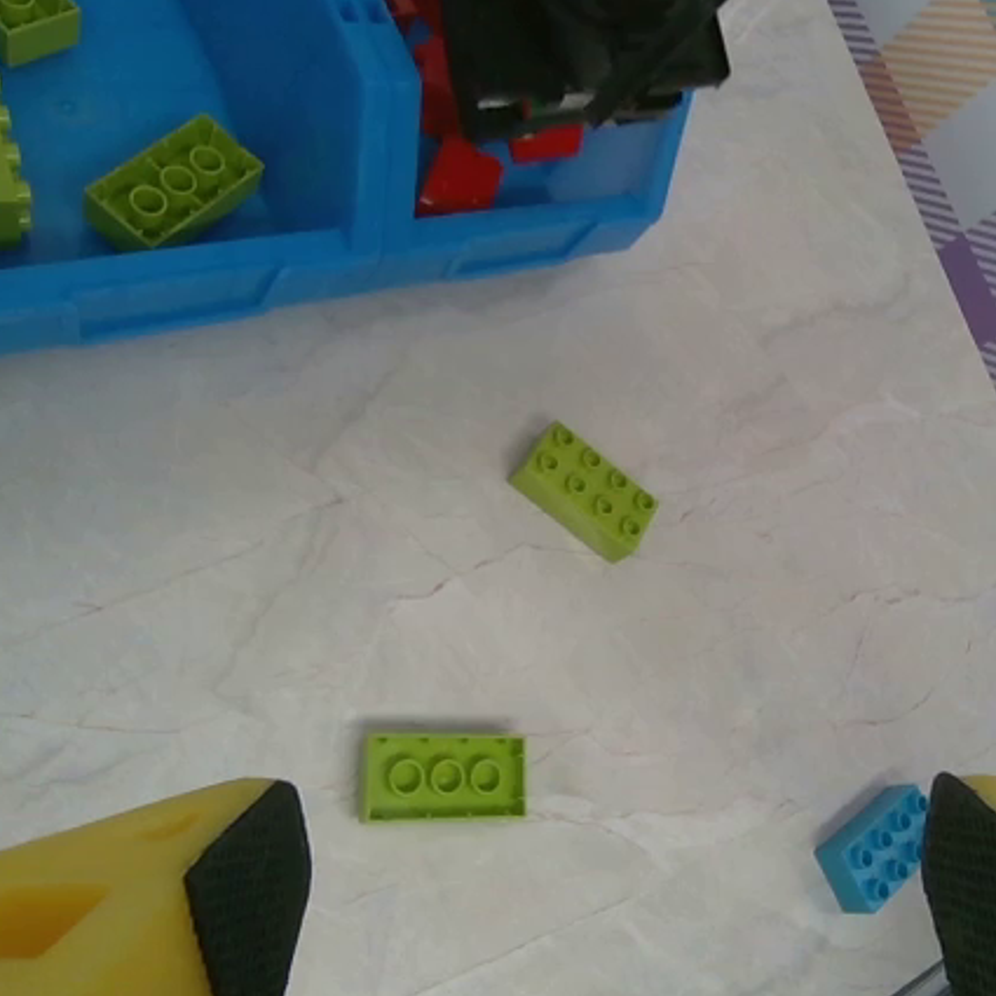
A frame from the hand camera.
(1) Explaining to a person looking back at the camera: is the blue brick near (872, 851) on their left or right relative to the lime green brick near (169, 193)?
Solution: left
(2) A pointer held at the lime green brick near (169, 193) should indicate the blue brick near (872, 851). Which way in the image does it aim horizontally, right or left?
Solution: right
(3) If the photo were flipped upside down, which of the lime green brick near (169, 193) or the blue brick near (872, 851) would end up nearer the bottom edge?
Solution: the lime green brick
